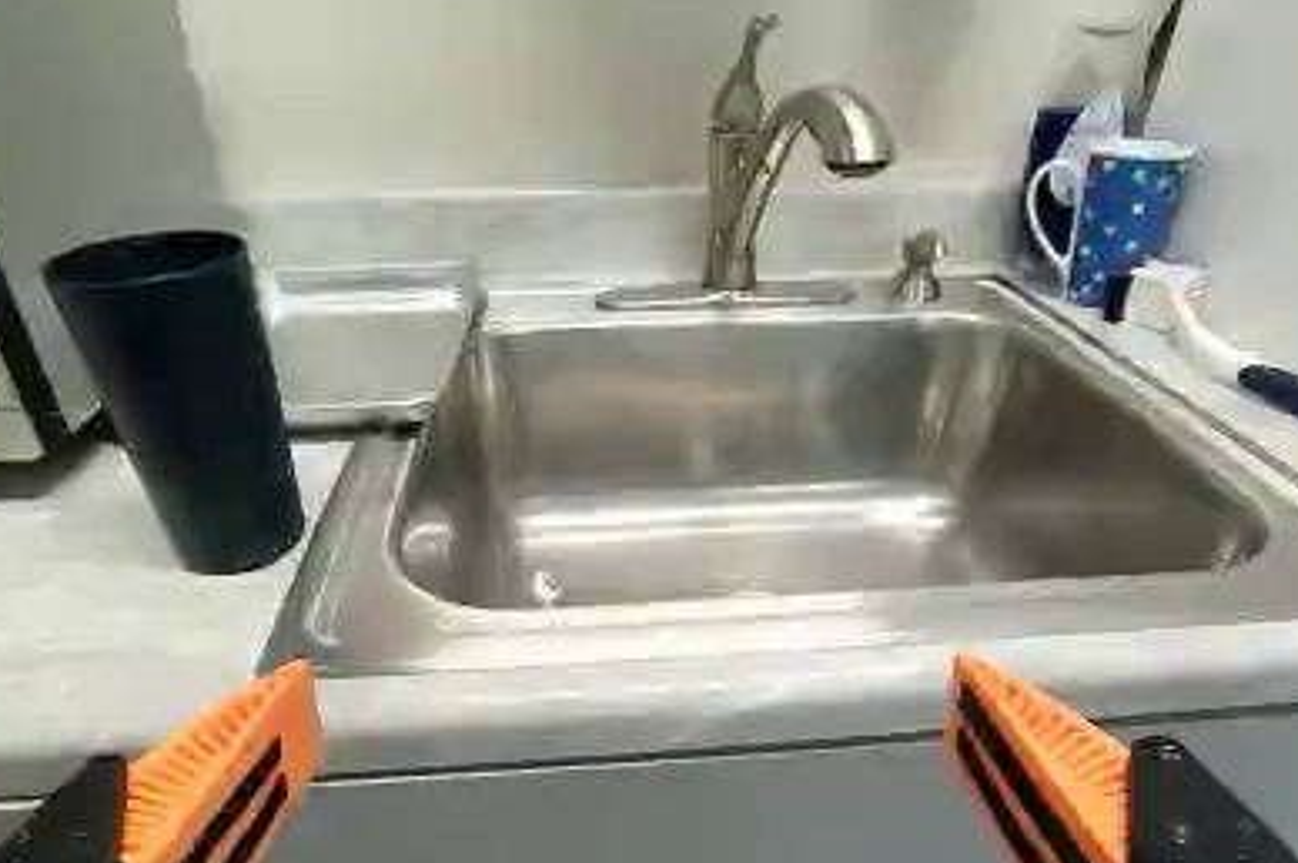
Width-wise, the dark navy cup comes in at 8 centimeters.
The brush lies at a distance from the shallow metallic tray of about 72 centimeters.
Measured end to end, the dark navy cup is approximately 18 centimeters.
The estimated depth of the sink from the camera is 83 centimeters.
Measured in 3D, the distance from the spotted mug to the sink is 35 centimeters.
